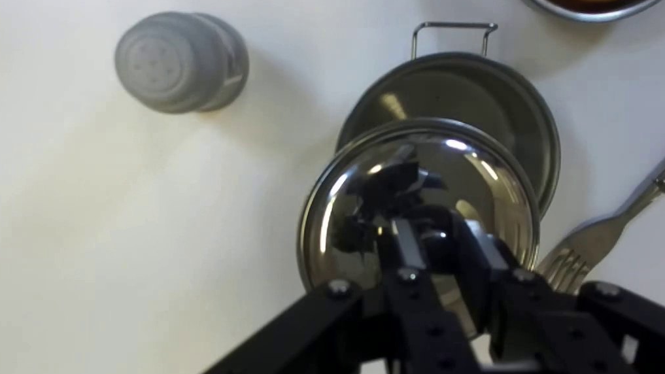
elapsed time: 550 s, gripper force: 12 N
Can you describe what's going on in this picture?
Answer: A black gripper reaches over a shiny round metal lid that partly overlaps a round metal pan with a wire handle. A grey shaker stands to the upper left and a metal fork lies to the right, all on a white surface. Part of another round metal-rimmed item shows in the top right corner.
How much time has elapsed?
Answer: 550 s
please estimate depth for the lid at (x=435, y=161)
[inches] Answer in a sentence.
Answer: The lid at (x=435, y=161) appears at a camera distance of 7.3 inches.
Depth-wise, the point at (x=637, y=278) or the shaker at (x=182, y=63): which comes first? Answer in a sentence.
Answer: Comparing how far the point at (x=637, y=278) and the shaker at (x=182, y=63) are from the camera, the nearer is the shaker at (x=182, y=63).
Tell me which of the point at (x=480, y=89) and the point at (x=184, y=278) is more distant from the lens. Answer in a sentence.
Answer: Ranking the point at (x=480, y=89) and the point at (x=184, y=278) by depth, the farther comes out as the point at (x=184, y=278).
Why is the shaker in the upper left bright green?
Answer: The shaker isn't green; it looks grey.
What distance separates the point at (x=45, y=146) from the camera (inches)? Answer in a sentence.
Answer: Judging by eye, the point at (x=45, y=146) is 9.7 inches from the camera.
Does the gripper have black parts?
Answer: Yes, it does.
